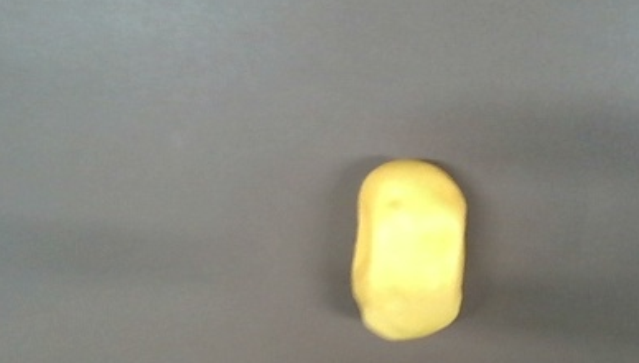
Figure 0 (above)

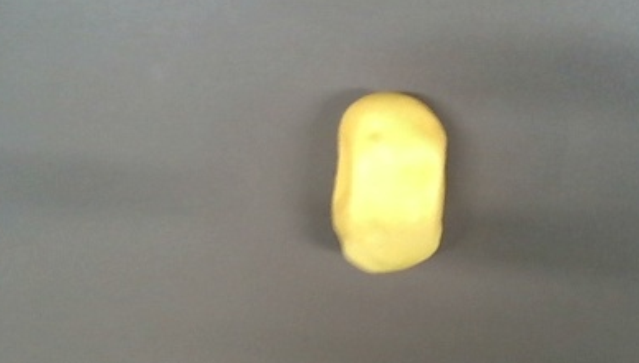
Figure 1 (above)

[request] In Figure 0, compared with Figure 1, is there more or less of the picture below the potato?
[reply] less
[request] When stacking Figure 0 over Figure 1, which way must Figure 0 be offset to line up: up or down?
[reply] up
